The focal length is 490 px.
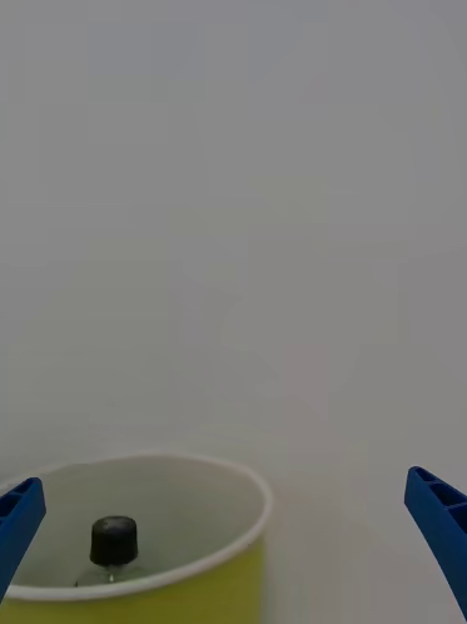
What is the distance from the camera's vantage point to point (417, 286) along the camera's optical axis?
39.7cm

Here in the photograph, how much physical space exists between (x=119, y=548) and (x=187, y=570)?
6.7cm

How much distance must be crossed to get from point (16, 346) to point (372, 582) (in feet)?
1.198

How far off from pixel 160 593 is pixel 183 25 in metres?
0.383

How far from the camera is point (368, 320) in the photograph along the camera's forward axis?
0.399m

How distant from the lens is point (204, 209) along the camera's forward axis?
39.1cm

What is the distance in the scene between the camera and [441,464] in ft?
1.340

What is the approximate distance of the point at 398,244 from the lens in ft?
1.295

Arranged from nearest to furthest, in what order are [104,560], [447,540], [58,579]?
[447,540] → [104,560] → [58,579]

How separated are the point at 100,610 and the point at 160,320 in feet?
0.730

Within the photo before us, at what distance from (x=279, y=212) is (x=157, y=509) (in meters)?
0.257

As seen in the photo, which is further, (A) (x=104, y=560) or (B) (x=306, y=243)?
(B) (x=306, y=243)

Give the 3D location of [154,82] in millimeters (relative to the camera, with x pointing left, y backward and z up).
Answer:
(60, -385, 175)

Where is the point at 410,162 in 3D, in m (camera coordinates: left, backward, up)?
(-0.137, -0.390, 0.116)

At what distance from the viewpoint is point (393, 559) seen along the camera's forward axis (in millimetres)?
415

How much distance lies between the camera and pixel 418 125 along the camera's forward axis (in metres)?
0.387

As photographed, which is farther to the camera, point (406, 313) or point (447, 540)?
point (406, 313)

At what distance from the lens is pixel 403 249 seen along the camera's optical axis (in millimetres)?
395

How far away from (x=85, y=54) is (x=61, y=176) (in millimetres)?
93

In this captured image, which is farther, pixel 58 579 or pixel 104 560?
pixel 58 579

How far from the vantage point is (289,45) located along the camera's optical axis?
383mm

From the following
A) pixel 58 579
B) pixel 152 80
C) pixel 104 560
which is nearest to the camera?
pixel 104 560

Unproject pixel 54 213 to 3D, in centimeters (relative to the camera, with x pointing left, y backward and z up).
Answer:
(14.1, -39.0, 7.7)
